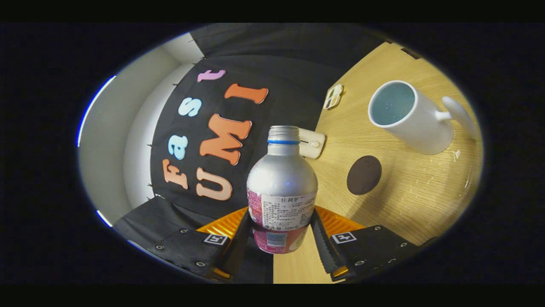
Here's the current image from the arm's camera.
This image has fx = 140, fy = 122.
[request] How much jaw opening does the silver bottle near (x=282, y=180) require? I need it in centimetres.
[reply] Roughly 5.8 centimetres.
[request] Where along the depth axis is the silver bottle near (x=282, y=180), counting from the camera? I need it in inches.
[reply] Roughly 4.0 inches from the viewpoint.
